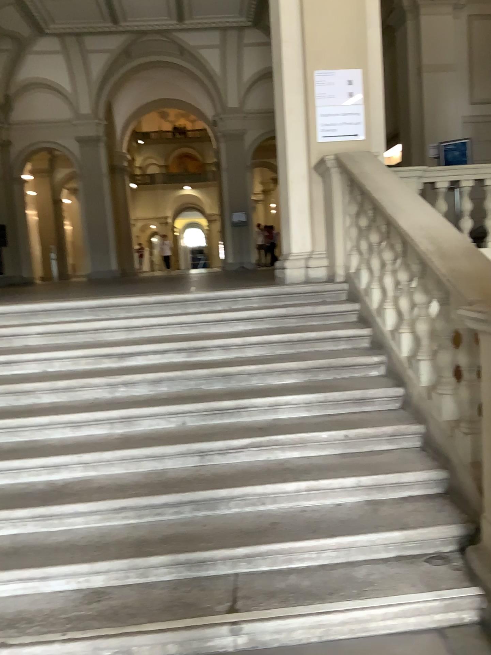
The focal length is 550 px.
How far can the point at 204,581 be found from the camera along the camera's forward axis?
2412 millimetres

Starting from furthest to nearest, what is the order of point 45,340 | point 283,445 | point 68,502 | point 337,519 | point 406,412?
point 45,340 → point 406,412 → point 283,445 → point 68,502 → point 337,519

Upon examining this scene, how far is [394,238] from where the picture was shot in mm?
3485

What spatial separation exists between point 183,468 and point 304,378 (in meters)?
1.04

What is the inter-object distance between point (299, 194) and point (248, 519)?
10.4 feet

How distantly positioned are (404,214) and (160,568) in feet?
7.39

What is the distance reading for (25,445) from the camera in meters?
3.15

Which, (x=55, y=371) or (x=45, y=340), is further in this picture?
(x=45, y=340)

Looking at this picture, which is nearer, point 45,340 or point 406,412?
point 406,412

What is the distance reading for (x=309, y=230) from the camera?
4.89 metres

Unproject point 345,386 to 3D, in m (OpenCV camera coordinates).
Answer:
(0.64, 0.38, 3.52)

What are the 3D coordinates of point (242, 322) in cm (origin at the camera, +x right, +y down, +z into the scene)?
(-2, -4, 409)

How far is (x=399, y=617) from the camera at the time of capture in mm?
2219

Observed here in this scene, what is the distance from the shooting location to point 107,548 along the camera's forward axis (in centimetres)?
254

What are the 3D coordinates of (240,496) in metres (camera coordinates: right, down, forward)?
(-0.03, 0.85, 2.77)

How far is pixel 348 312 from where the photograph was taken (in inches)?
167

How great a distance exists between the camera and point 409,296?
3180 millimetres

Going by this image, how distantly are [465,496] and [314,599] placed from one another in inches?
37.1

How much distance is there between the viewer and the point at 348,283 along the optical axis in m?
4.41

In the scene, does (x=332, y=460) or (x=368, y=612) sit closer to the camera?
(x=368, y=612)

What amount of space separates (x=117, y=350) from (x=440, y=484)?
227cm

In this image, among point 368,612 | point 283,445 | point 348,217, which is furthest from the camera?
point 348,217

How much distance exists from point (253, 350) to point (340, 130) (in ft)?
7.82
